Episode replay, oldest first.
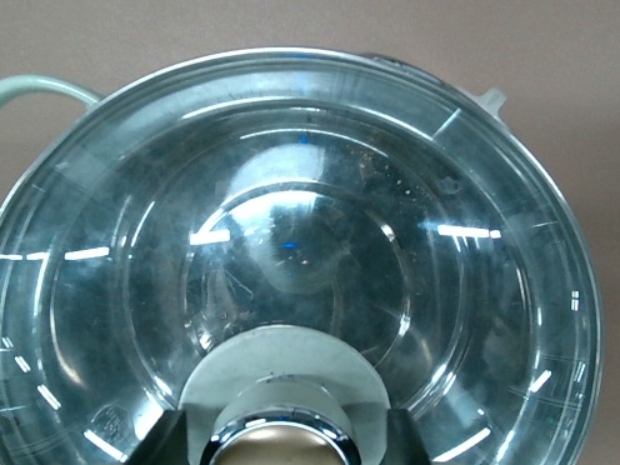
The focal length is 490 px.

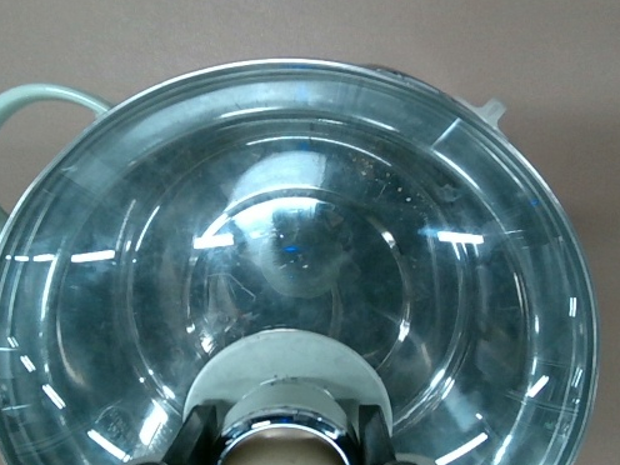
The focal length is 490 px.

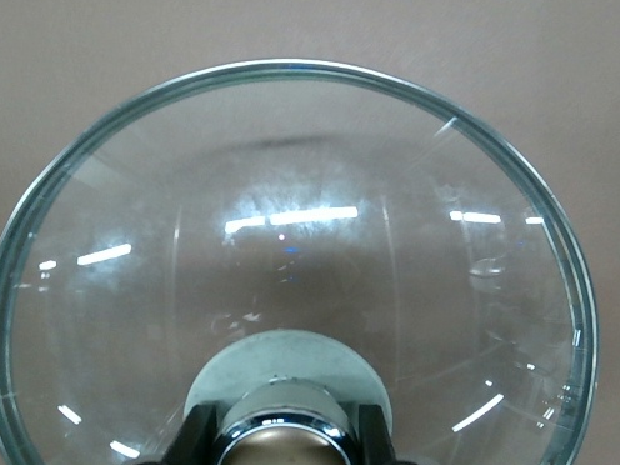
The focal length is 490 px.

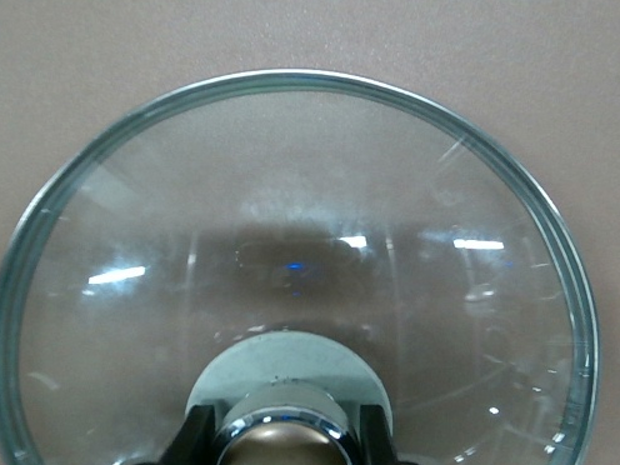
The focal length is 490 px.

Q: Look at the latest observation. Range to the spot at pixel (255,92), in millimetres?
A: Approximately 184 mm.
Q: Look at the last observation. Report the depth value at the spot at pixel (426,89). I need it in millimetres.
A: Estimated at 180 mm.
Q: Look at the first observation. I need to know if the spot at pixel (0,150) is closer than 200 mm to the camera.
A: nope
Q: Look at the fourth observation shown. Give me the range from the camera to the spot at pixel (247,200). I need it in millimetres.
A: Its depth is about 190 mm.
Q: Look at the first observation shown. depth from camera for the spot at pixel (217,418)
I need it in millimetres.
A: The depth is 143 mm.
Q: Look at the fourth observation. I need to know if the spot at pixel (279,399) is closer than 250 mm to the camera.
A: yep
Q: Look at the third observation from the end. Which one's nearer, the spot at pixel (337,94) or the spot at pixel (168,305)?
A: The spot at pixel (337,94) is nearer the lens.
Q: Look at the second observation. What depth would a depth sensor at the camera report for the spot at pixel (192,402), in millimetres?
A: The camera is 158 mm from the spot at pixel (192,402).
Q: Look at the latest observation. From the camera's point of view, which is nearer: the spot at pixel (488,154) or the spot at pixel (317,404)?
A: The spot at pixel (317,404) sits closer.
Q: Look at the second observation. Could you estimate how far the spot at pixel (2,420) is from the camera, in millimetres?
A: 191 mm, roughly.
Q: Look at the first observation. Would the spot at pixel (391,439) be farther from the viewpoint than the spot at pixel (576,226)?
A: nope
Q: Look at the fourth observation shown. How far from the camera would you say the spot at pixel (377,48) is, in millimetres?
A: 178 mm from the camera.
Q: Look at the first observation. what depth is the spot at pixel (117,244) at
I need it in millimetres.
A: About 205 mm from the camera.
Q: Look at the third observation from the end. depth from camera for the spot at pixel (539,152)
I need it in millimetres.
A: Roughly 311 mm from the viewpoint.
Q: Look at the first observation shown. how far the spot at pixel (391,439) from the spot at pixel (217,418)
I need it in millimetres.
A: About 51 mm.
